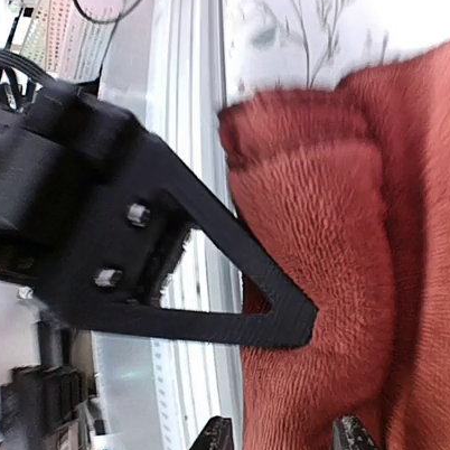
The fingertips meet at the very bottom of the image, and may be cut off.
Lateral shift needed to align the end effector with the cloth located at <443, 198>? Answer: It's 1.9 inches to the right.
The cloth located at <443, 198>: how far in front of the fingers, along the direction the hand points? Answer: 1.4 inches along the approach axis.
